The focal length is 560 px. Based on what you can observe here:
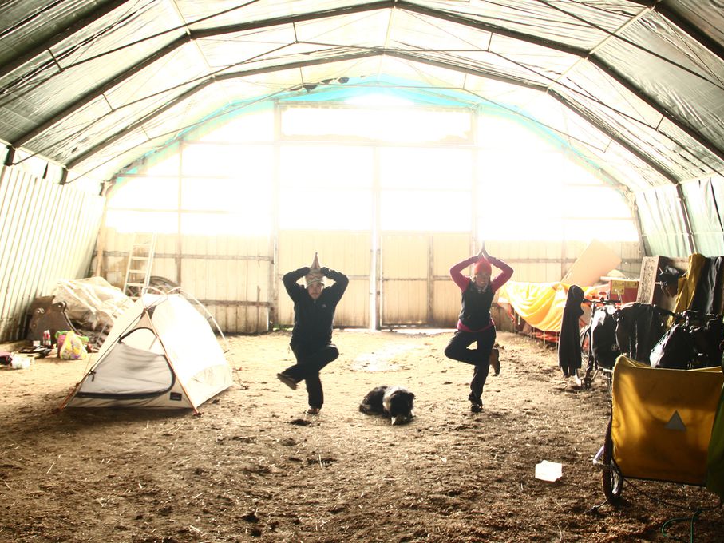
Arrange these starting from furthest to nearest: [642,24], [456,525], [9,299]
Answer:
[9,299] → [642,24] → [456,525]

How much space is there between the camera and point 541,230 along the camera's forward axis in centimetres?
1226

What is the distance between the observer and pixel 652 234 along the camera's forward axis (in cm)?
1154

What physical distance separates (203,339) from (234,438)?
74.3 inches

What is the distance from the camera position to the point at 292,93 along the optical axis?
11821 millimetres

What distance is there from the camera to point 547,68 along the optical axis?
9.08 metres

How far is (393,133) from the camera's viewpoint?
12126 mm

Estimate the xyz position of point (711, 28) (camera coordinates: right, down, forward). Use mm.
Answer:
(3764, -2616, 5971)

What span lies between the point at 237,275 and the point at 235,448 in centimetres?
765

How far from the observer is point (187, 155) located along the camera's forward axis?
11.9 meters

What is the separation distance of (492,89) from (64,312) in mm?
8783

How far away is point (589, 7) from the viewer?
21.9ft

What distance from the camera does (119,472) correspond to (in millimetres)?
3931

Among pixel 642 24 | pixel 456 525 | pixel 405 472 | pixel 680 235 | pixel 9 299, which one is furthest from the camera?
pixel 680 235

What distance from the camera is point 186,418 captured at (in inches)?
209

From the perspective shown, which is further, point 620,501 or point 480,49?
point 480,49

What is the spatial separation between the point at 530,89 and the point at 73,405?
8.99 meters

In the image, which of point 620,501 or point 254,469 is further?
point 254,469

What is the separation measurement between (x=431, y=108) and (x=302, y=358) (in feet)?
27.5

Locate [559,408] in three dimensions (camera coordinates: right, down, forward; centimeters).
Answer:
(203, 140, 571)

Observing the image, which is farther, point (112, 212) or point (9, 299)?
point (112, 212)

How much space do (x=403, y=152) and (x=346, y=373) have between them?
6.08 m

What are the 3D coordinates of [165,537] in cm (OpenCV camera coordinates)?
(-105, 143, 301)
